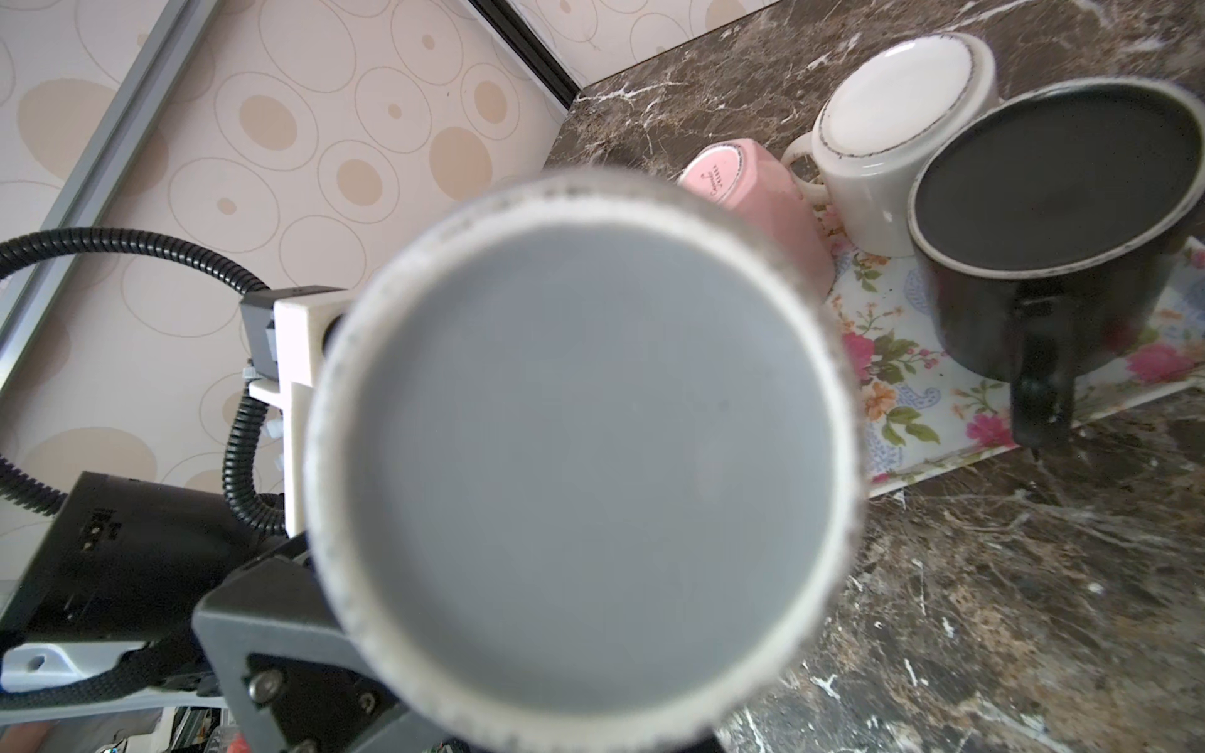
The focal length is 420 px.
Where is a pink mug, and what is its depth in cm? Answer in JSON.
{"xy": [734, 174], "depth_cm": 23.7}
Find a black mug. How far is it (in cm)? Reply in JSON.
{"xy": [1044, 268], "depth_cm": 14.6}
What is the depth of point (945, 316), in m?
0.200
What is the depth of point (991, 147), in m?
0.170
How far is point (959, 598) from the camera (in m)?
0.203
